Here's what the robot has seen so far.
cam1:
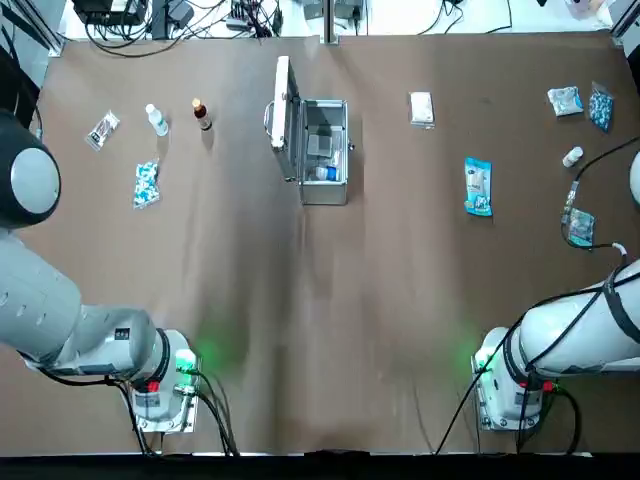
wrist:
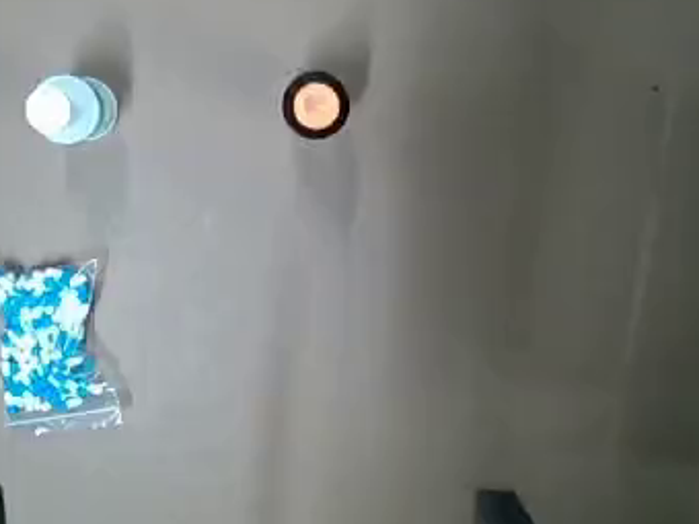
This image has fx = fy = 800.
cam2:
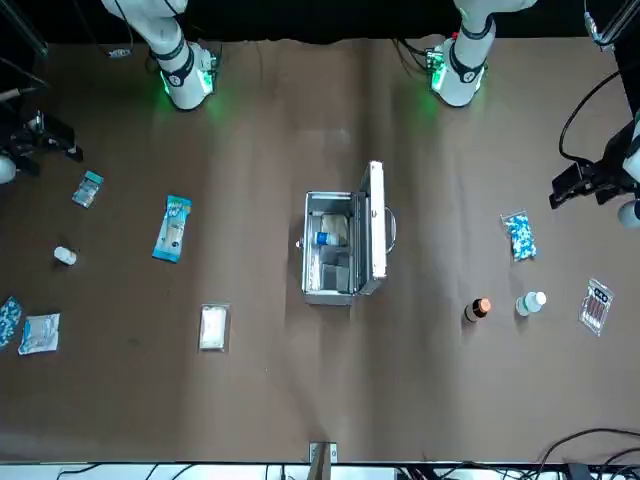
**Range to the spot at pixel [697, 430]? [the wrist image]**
65.9cm.

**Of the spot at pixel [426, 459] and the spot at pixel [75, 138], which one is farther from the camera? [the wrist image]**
The spot at pixel [426, 459].

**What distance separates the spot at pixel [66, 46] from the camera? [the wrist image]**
57.4cm.

